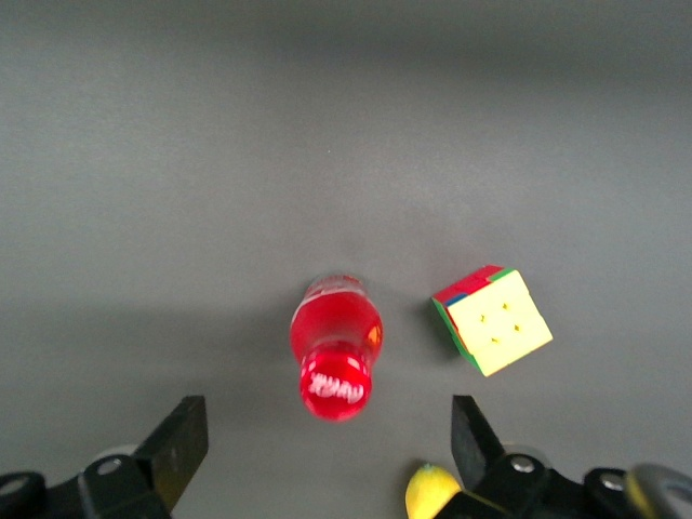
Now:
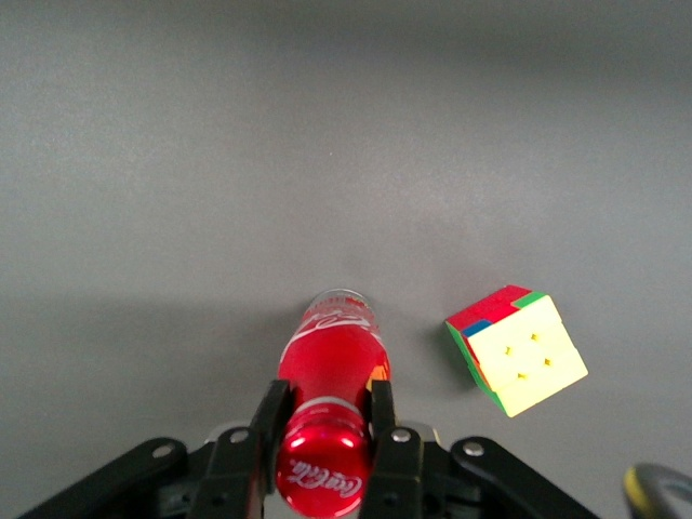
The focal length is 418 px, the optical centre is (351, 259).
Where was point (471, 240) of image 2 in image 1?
[454, 226]
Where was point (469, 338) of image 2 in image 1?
[449, 308]
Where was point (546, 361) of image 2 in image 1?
[516, 327]
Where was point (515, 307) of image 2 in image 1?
[488, 281]
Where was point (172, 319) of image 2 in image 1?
[192, 297]
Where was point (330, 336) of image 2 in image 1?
[333, 300]
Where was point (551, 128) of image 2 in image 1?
[523, 126]
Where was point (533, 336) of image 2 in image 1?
[504, 306]
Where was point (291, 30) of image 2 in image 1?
[293, 43]
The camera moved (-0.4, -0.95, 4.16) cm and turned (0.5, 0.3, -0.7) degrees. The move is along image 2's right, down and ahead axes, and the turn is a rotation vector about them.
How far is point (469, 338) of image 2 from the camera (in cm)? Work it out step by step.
In image 1: (449, 308)
Lens distortion: small
Corrected for the turn = (449, 308) rotated by (-0.5, -0.3, 0.7) degrees = (446, 313)
Disparity in y = 313 − 338 = -25 px
Pixels from centre = 313 − 259 = 54 px
Depth = (focal length × move down − pixels from centre × move ahead) ÷ disparity = (418 × (-0.95) − 54 × 4.16) ÷ (-25) = (-397.1 − 224.64) ÷ (-25) = -621.74 ÷ (-25) = 24.9 cm
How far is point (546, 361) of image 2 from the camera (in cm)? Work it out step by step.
In image 1: (516, 327)
Lens distortion: small
Corrected for the turn = (516, 327) rotated by (-0.5, -0.3, 0.7) degrees = (513, 333)
Disparity in x = 513 − 546 = -33 px
Pixels from centre = 513 − 351 = 162 px
Depth = (focal length × move right − pixels from centre × move ahead) ÷ disparity = (418 × (-0.4) − 162 × 4.16) ÷ (-33) = (-167.2 − 673.92) ÷ (-33) = -841.12 ÷ (-33) = 25.5 cm
